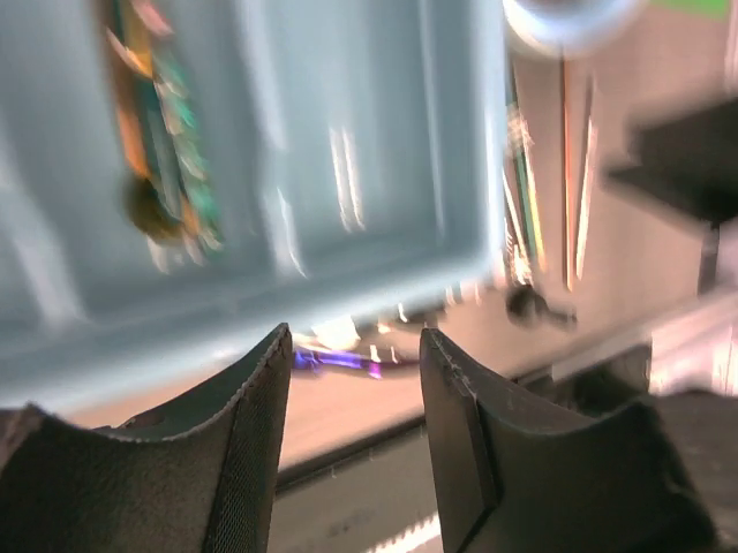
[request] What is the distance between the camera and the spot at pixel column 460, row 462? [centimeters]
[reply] 8.7 cm
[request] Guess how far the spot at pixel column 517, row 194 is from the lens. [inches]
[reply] 16.0 in
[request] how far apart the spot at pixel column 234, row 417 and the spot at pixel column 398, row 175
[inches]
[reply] 10.7 in
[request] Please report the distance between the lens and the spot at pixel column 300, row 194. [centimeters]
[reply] 30.3 cm
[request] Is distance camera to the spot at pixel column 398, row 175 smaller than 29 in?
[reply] yep
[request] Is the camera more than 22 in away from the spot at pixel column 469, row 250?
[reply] nope
